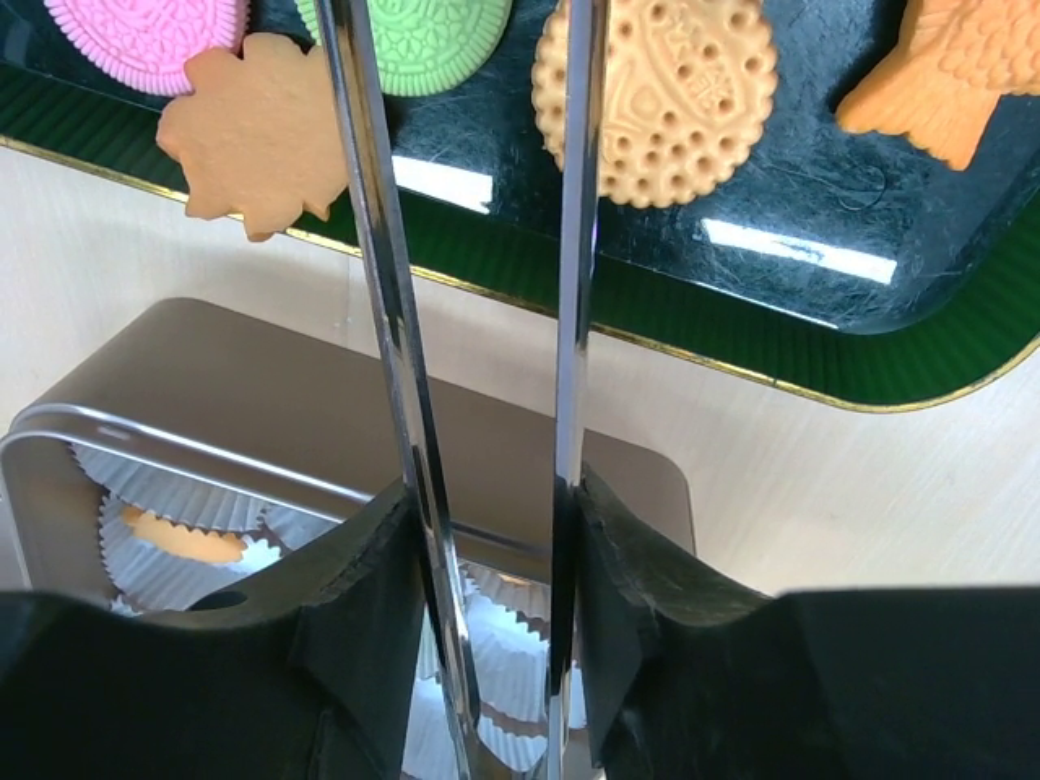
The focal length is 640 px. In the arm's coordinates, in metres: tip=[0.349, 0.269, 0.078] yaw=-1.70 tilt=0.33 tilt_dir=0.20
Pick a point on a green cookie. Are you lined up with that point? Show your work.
Green cookie: at (431, 41)
Spot straight below the gripper: (522, 376)
Gap right in the image ≈ -0.014 m
Gap up in the image ≈ 0.088 m
Image right, in the arm's axes = (cos(yaw), sin(yaw)) = (cos(-1.70), sin(-1.70)) = (-0.129, -0.992)
Image up, in the arm's axes = (-sin(yaw), cos(yaw)) = (0.992, -0.129)
Move = gap right · image right + gap up · image up = -0.014 · (-0.129, -0.992) + 0.088 · (0.992, -0.129) = (0.089, 0.003) m
New position = tip + move = (0.349, 0.269) + (0.089, 0.003) = (0.438, 0.272) m
Length of the move = √(0.089² + 0.003²) = 0.089 m
Lined up (within 0.02 m)? 0.089 ≥ 0.02, so no
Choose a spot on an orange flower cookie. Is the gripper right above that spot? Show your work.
Orange flower cookie: at (254, 138)
Spot straight below the gripper: (522, 376)
Gap right in the image ≈ -0.053 m
Gap up in the image ≈ 0.071 m
Image right, in the arm's axes = (cos(yaw), sin(yaw)) = (cos(-1.70), sin(-1.70)) = (-0.129, -0.992)
Image up, in the arm's axes = (-sin(yaw), cos(yaw)) = (0.992, -0.129)
Move = gap right · image right + gap up · image up = -0.053 · (-0.129, -0.992) + 0.071 · (0.992, -0.129) = (0.077, 0.043) m
New position = tip + move = (0.349, 0.269) + (0.077, 0.043) = (0.426, 0.312) m
Length of the move = √(0.077² + 0.043²) = 0.088 m
Lined up (within 0.02 m)? 0.088 ≥ 0.02, so no
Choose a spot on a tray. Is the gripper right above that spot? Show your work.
Tray: at (948, 317)
Spot straight below the gripper: (522, 376)
Gap right in the image ≈ 0.105 m
Gap up in the image ≈ 0.028 m
Image right, in the arm's axes = (cos(yaw), sin(yaw)) = (cos(-1.70), sin(-1.70)) = (-0.129, -0.992)
Image up, in the arm's axes = (-sin(yaw), cos(yaw)) = (0.992, -0.129)
Move = gap right · image right + gap up · image up = 0.105 · (-0.129, -0.992) + 0.028 · (0.992, -0.129) = (0.014, -0.108) m
New position = tip + move = (0.349, 0.269) + (0.014, -0.108) = (0.363, 0.161) m
Length of the move = √(0.014² + (-0.108)²) = 0.109 m
Lined up (within 0.02 m)? 0.109 ≥ 0.02, so no
